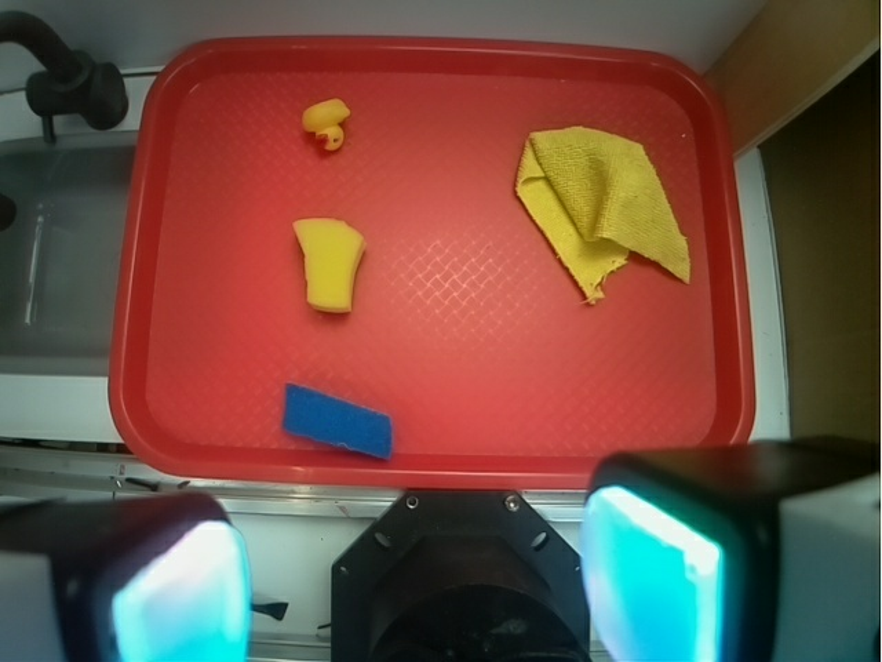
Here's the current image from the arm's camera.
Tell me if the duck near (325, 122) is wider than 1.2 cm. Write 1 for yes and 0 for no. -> 1
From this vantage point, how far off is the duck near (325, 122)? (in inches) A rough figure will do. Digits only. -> 12
